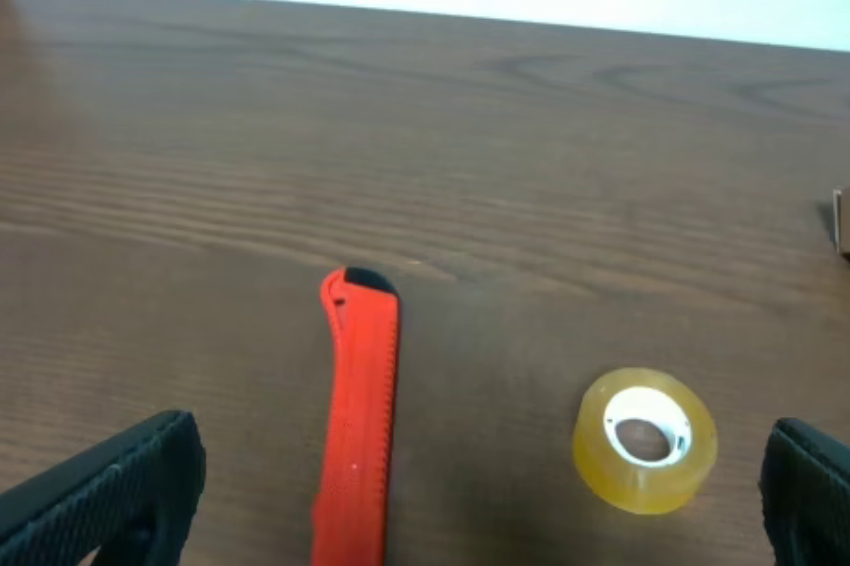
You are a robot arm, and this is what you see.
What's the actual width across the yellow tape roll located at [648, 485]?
It measures about 5.2 centimeters.
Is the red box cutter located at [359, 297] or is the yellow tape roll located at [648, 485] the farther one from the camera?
The red box cutter, I'd say.
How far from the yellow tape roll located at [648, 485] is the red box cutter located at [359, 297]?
Somewhere around 14.7 centimeters.
